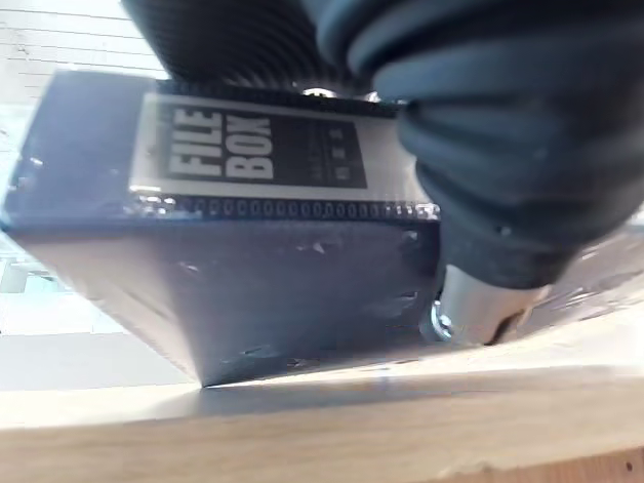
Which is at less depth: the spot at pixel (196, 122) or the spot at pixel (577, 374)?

The spot at pixel (196, 122)

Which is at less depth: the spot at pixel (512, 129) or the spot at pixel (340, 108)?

The spot at pixel (512, 129)

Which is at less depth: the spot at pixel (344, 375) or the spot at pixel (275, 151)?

The spot at pixel (275, 151)

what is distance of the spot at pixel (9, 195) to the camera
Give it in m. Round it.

0.07 m

